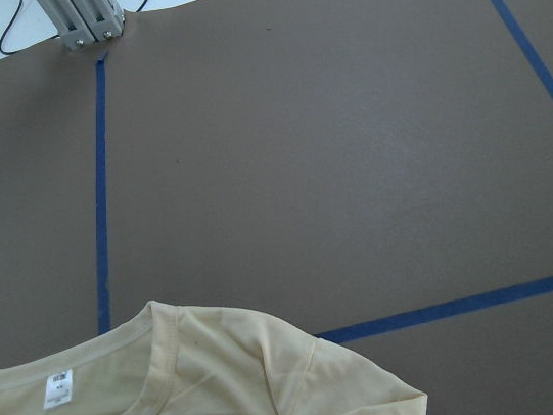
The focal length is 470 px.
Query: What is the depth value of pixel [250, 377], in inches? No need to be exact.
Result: 13 inches
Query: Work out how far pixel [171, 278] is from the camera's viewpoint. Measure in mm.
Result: 376 millimeters
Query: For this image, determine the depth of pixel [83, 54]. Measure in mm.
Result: 525 millimeters
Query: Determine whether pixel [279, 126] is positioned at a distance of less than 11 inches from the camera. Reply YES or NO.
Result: NO
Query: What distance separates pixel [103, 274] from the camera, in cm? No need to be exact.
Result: 39 centimeters
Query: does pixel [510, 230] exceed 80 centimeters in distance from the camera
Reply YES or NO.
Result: NO
